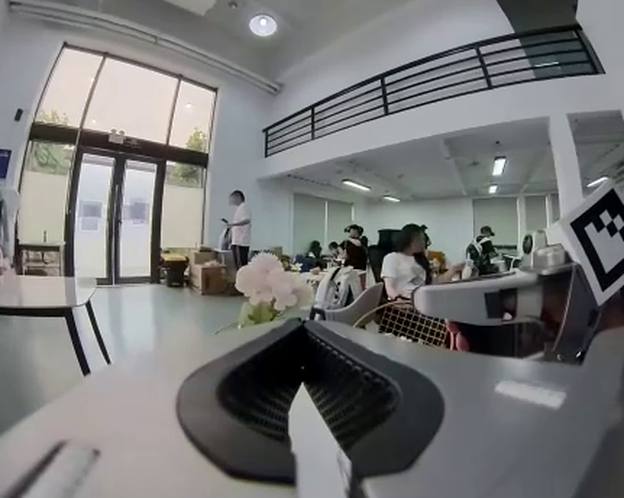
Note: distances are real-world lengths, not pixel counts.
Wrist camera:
The direct distance between point (261,32) and point (117,180) works out to 4.1 m.
The direct distance between point (109,238) and point (204,151) works out to 2.7 m.
The direct distance between point (173,126) and point (443,120) works out to 5.0 m.
Point (443,120) sits 2.5 m from the camera.
Along the camera's viewing axis, point (109,238) is 3.1 m out.
In camera coordinates, point (204,151) has a depth of 4.3 m.
In camera coordinates, point (261,32) has a depth of 3.0 m.
The depth of point (117,180) is 3.1 m.
